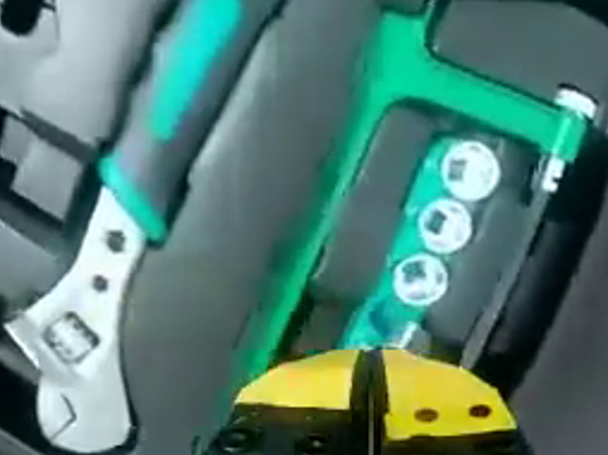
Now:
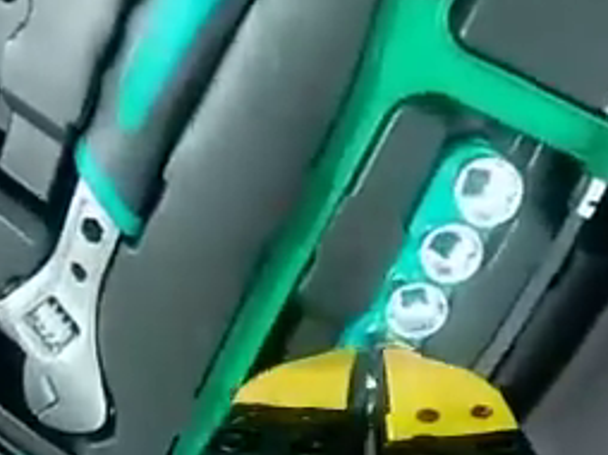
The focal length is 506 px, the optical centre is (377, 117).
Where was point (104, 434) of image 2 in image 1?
[124, 450]
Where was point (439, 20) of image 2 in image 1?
[416, 37]
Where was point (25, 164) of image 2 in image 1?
[41, 185]
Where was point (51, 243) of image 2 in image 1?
[70, 258]
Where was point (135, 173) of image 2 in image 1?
[162, 181]
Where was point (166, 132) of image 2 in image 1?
[190, 142]
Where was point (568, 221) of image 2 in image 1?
[536, 196]
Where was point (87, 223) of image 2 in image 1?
[109, 235]
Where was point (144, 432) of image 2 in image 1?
[165, 443]
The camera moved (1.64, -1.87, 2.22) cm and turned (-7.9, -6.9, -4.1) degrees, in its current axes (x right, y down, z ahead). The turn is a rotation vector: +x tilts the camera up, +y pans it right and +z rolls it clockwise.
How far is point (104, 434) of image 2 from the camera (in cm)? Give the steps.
In image 1: (124, 450)
Lens distortion: too large to triangulate
Estimated depth ≈ 12.4 cm
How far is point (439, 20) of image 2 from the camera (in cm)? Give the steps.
In image 1: (416, 37)
Lens distortion: small
Without the rotation = (416, 37) rotated by (7.9, 6.9, 4.1) degrees = (489, -33)
Shift in y = -33 - 20 = -53 px
Pixels from centre = -33 - 117 = -150 px
Depth = (focal length · move down - pixels from centre · move ahead) / shift = (506 · (-1.87) - (-150) · 2.22) / (-53) = (-946.22 - (-333)) / (-53) = -613.22 / (-53) = 11.6 cm
